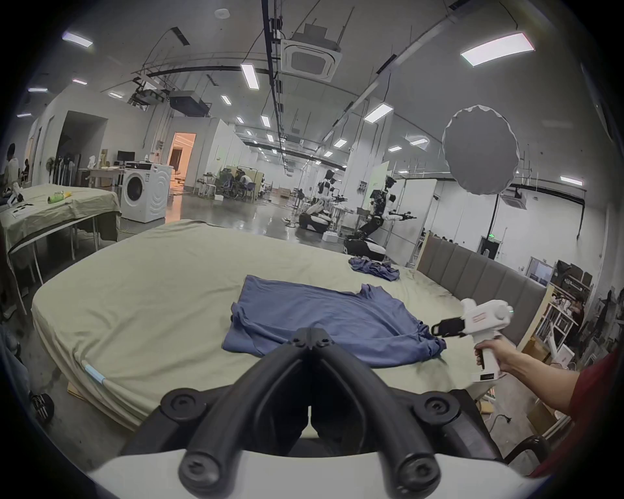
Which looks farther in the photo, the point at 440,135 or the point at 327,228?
the point at 440,135

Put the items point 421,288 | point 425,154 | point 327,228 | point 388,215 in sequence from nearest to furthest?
point 421,288 → point 388,215 → point 327,228 → point 425,154

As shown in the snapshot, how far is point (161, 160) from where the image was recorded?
5.24 m

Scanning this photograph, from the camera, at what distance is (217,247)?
2.633 feet

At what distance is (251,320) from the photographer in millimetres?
419

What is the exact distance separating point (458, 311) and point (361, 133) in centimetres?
686.6

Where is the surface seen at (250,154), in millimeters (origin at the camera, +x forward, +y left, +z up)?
(7261, 2749, 4286)

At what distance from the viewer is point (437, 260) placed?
1.28 metres

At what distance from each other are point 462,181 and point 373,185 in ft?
10.41

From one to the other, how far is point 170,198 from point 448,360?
5.96 metres

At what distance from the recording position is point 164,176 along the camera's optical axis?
6.626 ft

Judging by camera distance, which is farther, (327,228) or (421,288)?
(327,228)

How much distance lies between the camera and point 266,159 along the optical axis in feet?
24.52

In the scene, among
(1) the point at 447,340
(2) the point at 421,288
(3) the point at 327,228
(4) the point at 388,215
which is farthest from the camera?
(3) the point at 327,228

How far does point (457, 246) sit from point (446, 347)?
1.01 m

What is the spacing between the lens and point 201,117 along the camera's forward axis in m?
5.07

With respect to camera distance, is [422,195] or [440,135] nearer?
[422,195]

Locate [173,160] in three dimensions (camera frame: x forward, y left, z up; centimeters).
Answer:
(565.1, 572.9, 373.2)

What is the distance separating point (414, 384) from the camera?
31.8 centimetres

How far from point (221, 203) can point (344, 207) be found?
11.864ft

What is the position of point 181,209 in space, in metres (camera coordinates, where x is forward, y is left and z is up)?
(3.294, 2.830, 0.878)

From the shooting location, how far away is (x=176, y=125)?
4911 millimetres

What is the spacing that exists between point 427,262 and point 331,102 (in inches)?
306.67
